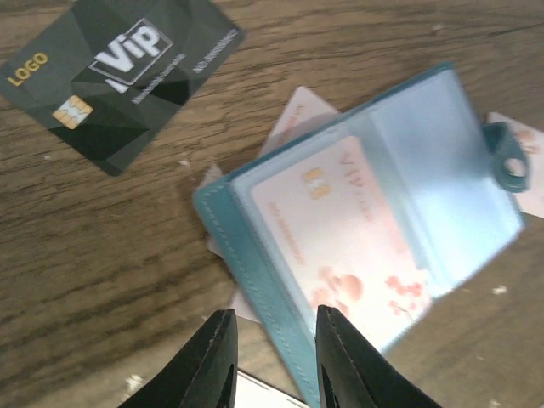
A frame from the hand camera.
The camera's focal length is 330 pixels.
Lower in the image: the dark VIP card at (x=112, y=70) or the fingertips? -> The fingertips
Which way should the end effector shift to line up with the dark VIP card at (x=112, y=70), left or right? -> left
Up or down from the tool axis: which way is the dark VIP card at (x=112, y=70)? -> up
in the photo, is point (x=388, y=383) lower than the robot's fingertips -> Yes
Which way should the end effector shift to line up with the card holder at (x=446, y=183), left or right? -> right
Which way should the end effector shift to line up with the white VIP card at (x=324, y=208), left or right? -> right
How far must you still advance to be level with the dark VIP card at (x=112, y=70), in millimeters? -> 67
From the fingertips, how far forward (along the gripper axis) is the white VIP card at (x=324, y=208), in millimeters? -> 52
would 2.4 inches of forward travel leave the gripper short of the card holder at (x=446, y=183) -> Yes
